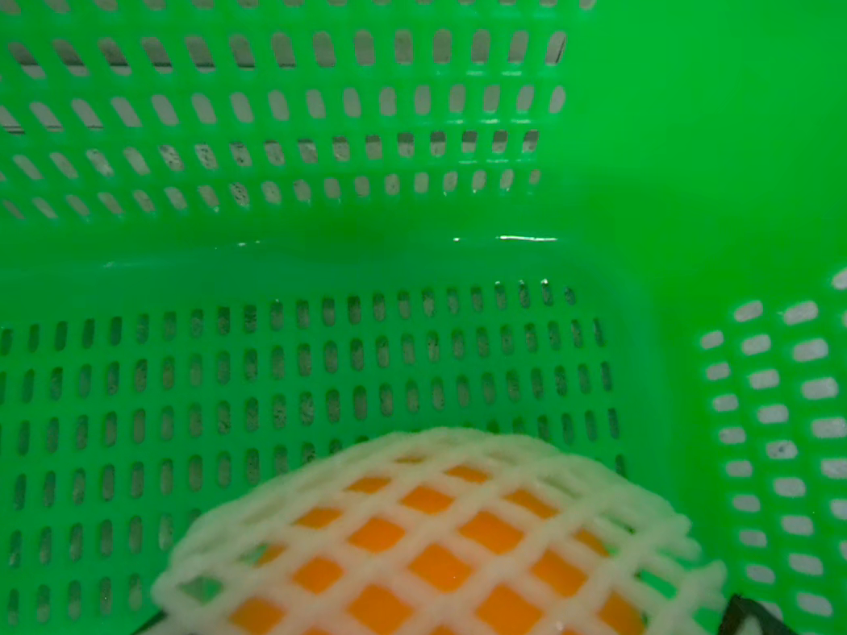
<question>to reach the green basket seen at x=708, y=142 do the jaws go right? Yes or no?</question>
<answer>Yes.</answer>
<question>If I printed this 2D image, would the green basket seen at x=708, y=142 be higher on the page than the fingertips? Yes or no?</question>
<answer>Yes.</answer>
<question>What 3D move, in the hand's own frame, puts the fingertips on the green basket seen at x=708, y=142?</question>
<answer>Right by 0.047 metres; up by 0.067 metres; forward by 0.046 metres.</answer>
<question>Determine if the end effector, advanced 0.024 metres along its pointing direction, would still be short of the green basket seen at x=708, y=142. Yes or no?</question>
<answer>Yes.</answer>
